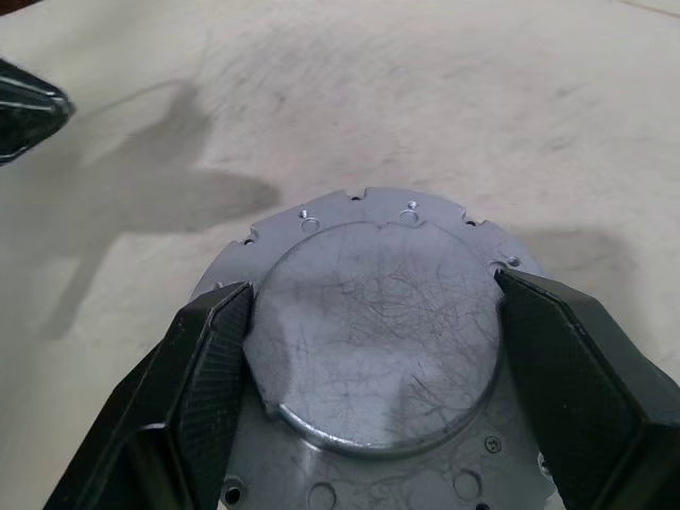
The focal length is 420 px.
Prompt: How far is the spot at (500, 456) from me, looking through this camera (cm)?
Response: 7.9

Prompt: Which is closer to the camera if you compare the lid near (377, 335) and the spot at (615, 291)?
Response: lid near (377, 335)

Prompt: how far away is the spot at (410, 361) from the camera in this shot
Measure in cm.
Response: 8.7

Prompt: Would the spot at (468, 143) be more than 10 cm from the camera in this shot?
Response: yes

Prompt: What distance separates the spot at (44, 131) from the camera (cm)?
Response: 10.4

